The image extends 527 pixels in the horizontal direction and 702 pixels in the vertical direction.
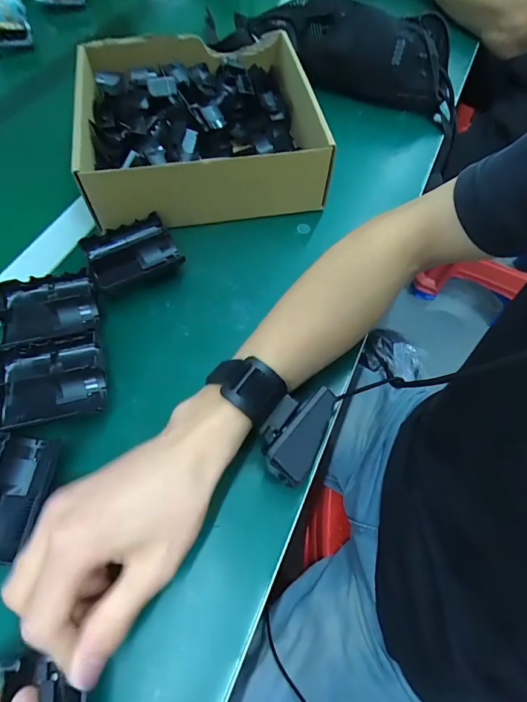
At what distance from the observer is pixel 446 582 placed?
1.116 ft

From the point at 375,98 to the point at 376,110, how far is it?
1.5cm

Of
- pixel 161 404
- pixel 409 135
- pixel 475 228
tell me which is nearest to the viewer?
pixel 475 228

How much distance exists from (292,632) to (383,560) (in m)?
0.138

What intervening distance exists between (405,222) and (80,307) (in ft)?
0.891

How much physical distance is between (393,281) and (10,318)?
314 mm

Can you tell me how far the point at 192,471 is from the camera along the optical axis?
22.7 centimetres

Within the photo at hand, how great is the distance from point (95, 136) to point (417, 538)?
0.508m

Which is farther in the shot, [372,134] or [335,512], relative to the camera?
[335,512]

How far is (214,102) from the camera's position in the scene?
439 millimetres

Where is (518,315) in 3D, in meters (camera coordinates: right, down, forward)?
(0.187, -0.026, 0.284)

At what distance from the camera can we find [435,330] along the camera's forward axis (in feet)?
3.929

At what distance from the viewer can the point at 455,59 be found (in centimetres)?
55.3

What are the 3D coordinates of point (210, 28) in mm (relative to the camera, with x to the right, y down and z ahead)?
(-82, -503, 603)

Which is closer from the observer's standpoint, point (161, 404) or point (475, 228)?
point (475, 228)

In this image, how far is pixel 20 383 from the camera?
28.7 cm

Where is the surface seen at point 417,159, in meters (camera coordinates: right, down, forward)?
(0.198, -0.245, 0.496)

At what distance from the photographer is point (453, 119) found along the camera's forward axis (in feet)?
1.631

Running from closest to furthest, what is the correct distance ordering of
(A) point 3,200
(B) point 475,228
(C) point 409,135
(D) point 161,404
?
(B) point 475,228
(D) point 161,404
(C) point 409,135
(A) point 3,200

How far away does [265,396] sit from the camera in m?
0.255

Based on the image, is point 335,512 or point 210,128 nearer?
point 210,128

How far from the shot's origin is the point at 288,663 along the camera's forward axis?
40.5 cm

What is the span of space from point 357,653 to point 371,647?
0.66 inches
